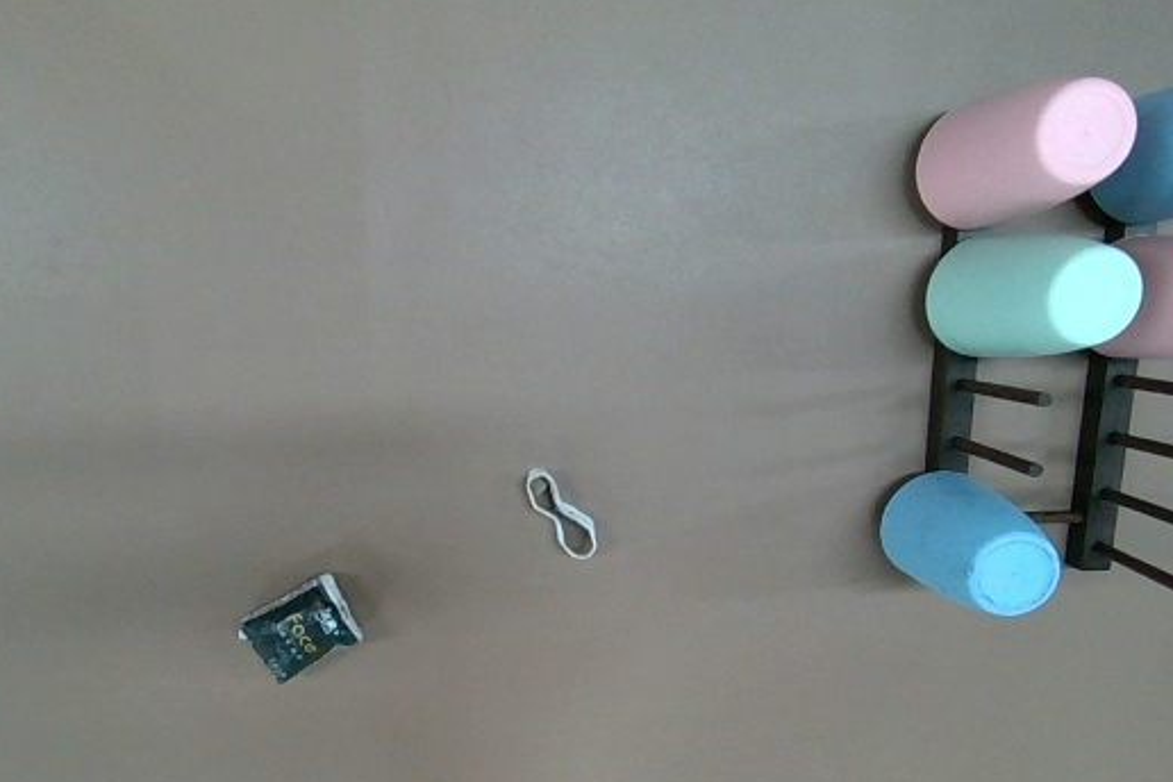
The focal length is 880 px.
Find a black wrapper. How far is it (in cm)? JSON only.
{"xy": [298, 626], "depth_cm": 62.5}
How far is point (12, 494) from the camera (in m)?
0.636
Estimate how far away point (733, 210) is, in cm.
57.1
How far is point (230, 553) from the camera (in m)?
0.643
